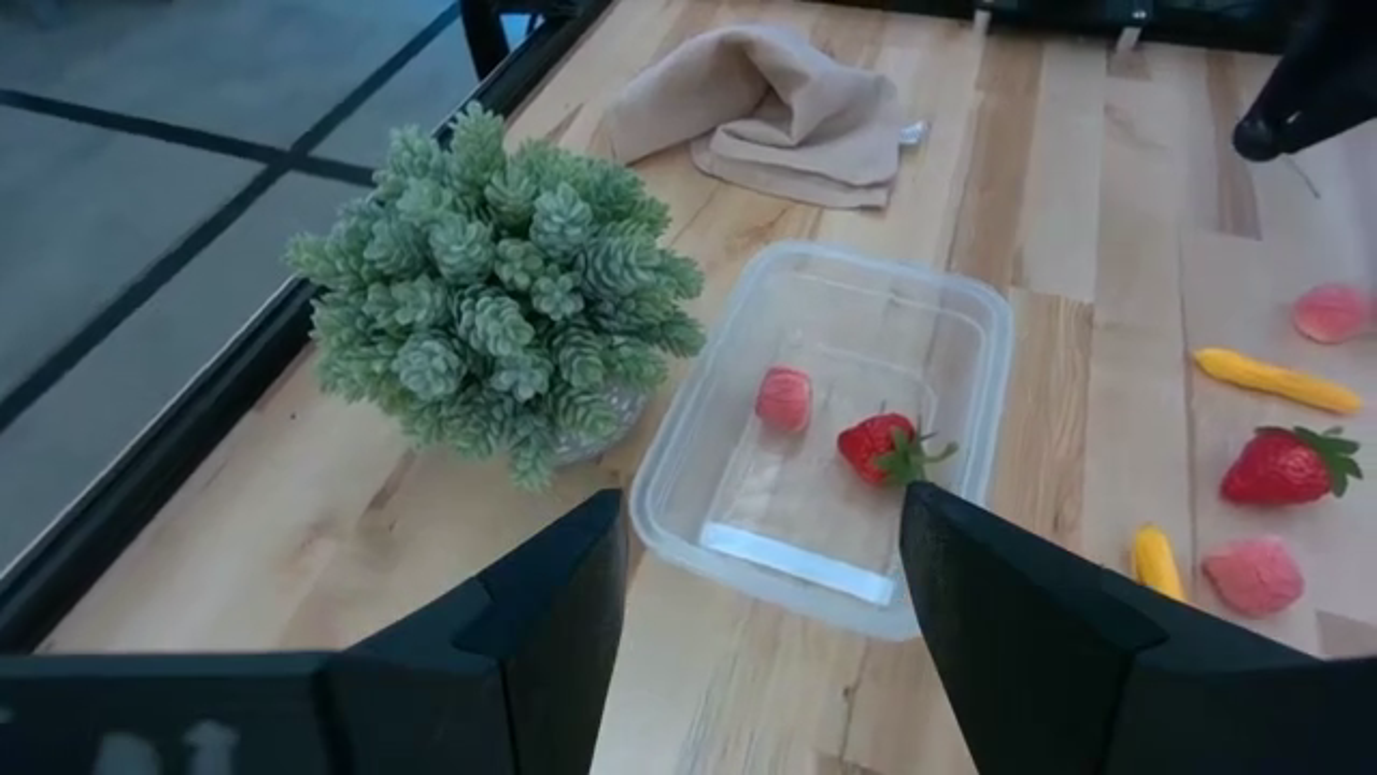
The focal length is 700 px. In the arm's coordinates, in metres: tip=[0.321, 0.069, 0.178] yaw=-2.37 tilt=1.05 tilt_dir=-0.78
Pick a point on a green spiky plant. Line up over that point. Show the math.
Green spiky plant: pixel (500, 278)
Where the gripper would land: below the image
Offset right in the image ≈ -0.079 m
Offset up in the image ≈ 0.128 m
Image right, in the arm's axes = (cos(yaw), sin(yaw)) = (cos(-2.37), sin(-2.37)) = (-0.717, -0.697)
Image up, in the arm's axes = (-sin(yaw), cos(yaw)) = (0.697, -0.717)
Move = offset right × image right + offset up × image up = -0.079 × (-0.717, -0.697) + 0.128 × (0.697, -0.717) = (0.146, -0.037) m
New position = tip + move = (0.321, 0.069) + (0.146, -0.037) = (0.467, 0.032) m
Length of the move = √(0.146² + (-0.037)²) = 0.151 m
Lined up to begin with (within 0.02 m)? 0.151 ≥ 0.02, so no
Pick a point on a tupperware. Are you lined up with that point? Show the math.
Tupperware: pixel (758, 513)
Where the gripper would land: below the image
Offset right in the image ≈ 0.013 m
Offset up in the image ≈ 0.105 m
Image right, in the arm's axes = (cos(yaw), sin(yaw)) = (cos(-2.37), sin(-2.37)) = (-0.717, -0.697)
Image up, in the arm's axes = (-sin(yaw), cos(yaw)) = (0.697, -0.717)
Move = offset right × image right + offset up × image up = 0.013 × (-0.717, -0.697) + 0.105 × (0.697, -0.717) = (0.064, -0.084) m
New position = tip + move = (0.321, 0.069) + (0.064, -0.084) = (0.385, -0.015) m
Length of the move = √(0.064² + (-0.084)²) = 0.106 m
Lined up (within 0.02 m)? 0.106 ≥ 0.02, so no
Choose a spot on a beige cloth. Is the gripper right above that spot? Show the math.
Beige cloth: pixel (790, 117)
Where the gripper would land: below the image
Offset right in the image ≈ 0.046 m
Offset up in the image ≈ 0.367 m
Image right, in the arm's axes = (cos(yaw), sin(yaw)) = (cos(-2.37), sin(-2.37)) = (-0.717, -0.697)
Image up, in the arm's axes = (-sin(yaw), cos(yaw)) = (0.697, -0.717)
Move = offset right × image right + offset up × image up = 0.046 × (-0.717, -0.697) + 0.367 × (0.697, -0.717) = (0.223, -0.295) m
New position = tip + move = (0.321, 0.069) + (0.223, -0.295) = (0.544, -0.226) m
Length of the move = √(0.223² + (-0.295)²) = 0.370 m
Lined up (within 0.02 m)? 0.370 ≥ 0.02, so no
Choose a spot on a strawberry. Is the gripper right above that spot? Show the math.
Strawberry: pixel (1294, 466)
Where the gripper would land: below the image
Offset right in the image ≈ 0.231 m
Offset up in the image ≈ 0.106 m
Image right, in the arm's axes = (cos(yaw), sin(yaw)) = (cos(-2.37), sin(-2.37)) = (-0.717, -0.697)
Image up, in the arm's axes = (-sin(yaw), cos(yaw)) = (0.697, -0.717)
Move = offset right × image right + offset up × image up = 0.231 × (-0.717, -0.697) + 0.106 × (0.697, -0.717) = (-0.092, -0.237) m
New position = tip + move = (0.321, 0.069) + (-0.092, -0.237) = (0.229, -0.168) m
Length of the move = √((-0.092)² + (-0.237)²) = 0.254 m
Lined up (within 0.02 m)? 0.254 ≥ 0.02, so no
